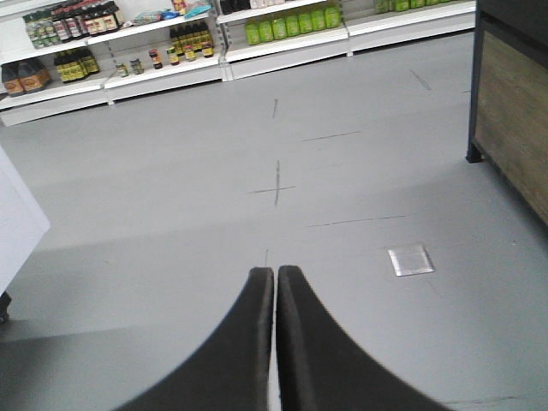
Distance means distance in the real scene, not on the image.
What's the spatial distance between the spot at (518, 360) and the spot at (125, 131)? Tell me briefly.
Around 2.72 m.

What's the spatial distance between the spot at (438, 13) and the spot at (68, 352)? Tell me briefly.
Around 2.99 m.

What's the spatial distance between the spot at (64, 250) and the spot at (536, 305)? Tell me briefly.
Around 1.71 m.

Quick one: the spot at (518, 360) or the spot at (125, 131), which is farther out from the camera? Tell me briefly.
the spot at (125, 131)

Report the depth value at the spot at (536, 305). Tell me briefly.
About 1.14 m from the camera.

is the spot at (438, 13) more distant from the lens than the spot at (462, 275)
True or false?
true

The spot at (68, 352) is how far from the camera? Tell me briefly.
1.34 m, roughly.

What distance is the spot at (64, 250) from the camera at? Answer in a sentence.
The spot at (64, 250) sits about 1.80 m away.

